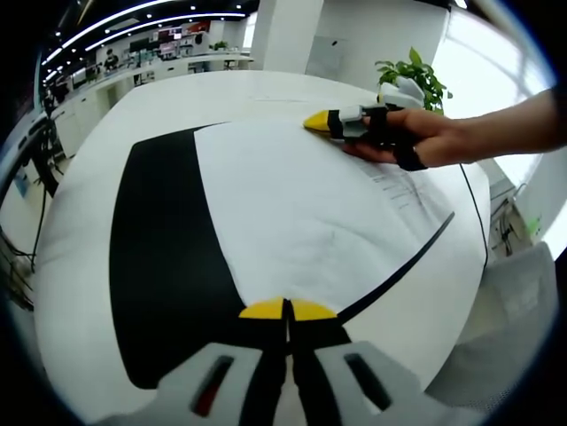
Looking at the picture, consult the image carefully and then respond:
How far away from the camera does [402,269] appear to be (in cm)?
15.6

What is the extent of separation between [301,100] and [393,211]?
0.403m

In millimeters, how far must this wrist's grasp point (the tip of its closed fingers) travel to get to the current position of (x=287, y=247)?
45

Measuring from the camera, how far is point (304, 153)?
0.243 metres

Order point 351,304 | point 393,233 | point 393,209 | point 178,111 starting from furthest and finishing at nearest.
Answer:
point 178,111 > point 393,209 > point 393,233 > point 351,304

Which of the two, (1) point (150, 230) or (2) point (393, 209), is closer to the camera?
(1) point (150, 230)

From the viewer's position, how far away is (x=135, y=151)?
204 millimetres

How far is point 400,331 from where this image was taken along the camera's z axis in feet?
0.376

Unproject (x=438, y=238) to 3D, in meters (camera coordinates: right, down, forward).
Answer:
(0.215, 0.036, 0.197)

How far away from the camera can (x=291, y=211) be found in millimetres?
173

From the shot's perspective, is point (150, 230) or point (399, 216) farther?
point (399, 216)

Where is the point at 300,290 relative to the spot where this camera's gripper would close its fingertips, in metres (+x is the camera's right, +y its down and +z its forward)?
(0.007, -0.002, 0.011)

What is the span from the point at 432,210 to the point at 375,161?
0.119 m

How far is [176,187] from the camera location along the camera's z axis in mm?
173

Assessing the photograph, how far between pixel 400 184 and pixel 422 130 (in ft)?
0.315

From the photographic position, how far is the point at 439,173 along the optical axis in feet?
1.173

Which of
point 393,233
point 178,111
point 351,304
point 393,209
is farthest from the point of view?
point 178,111

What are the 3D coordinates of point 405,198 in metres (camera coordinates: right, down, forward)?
(0.164, -0.020, 0.218)

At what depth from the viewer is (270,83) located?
1.809ft

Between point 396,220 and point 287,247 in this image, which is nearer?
point 287,247

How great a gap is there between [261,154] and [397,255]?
19.3 centimetres

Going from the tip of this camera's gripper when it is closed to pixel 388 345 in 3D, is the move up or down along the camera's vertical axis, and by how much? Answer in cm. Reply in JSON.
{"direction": "down", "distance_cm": 5.0}

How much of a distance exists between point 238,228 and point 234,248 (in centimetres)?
2.0

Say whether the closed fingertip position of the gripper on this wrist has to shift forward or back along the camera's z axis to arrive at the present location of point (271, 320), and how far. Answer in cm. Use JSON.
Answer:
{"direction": "back", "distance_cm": 3.1}

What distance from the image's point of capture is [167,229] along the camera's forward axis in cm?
14.0

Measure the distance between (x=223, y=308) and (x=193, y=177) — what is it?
0.461ft

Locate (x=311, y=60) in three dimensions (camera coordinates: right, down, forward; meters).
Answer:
(0.485, -2.864, 2.639)
